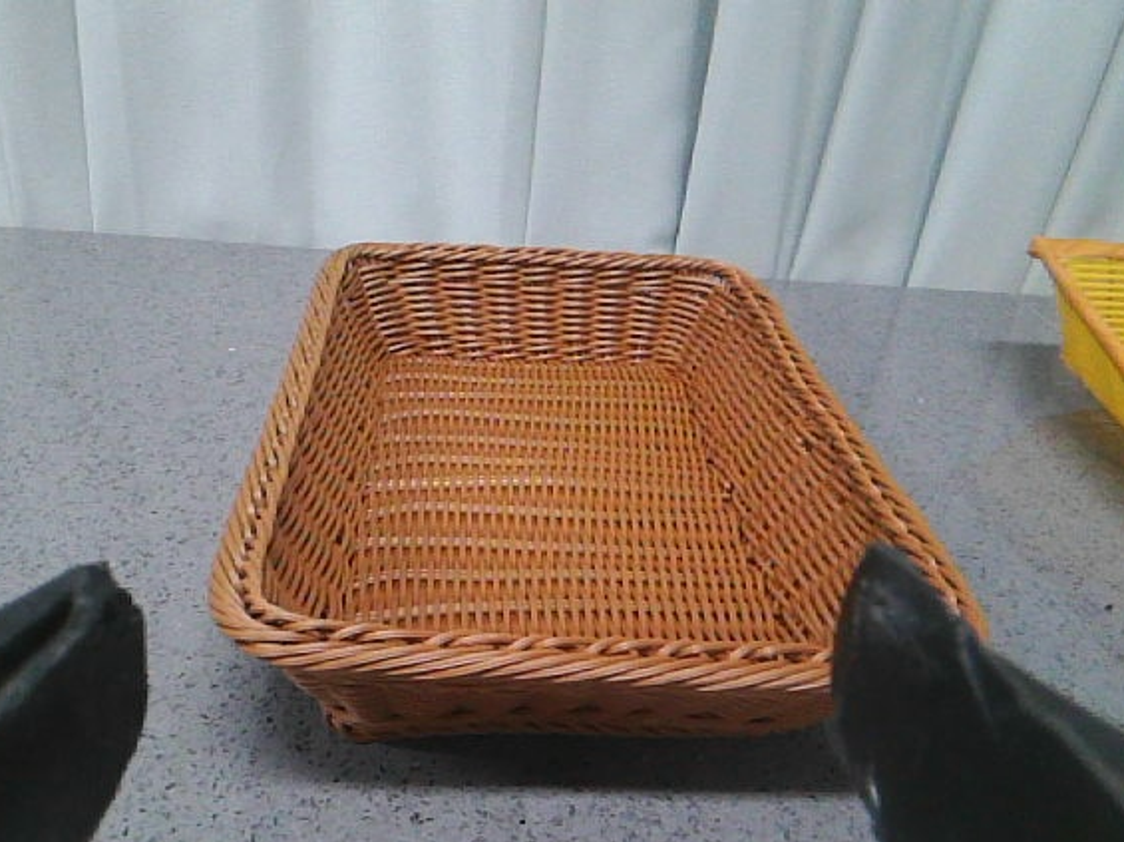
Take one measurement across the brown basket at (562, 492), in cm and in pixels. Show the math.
Real size ≈ 24.1 cm
Opposite edges: (239, 494), (894, 483)
Size in pixels = √((894 − 239)² + (494 − 483)²) = 655 px
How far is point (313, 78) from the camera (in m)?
0.67
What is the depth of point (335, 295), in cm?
49.2
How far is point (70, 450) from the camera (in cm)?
46.6
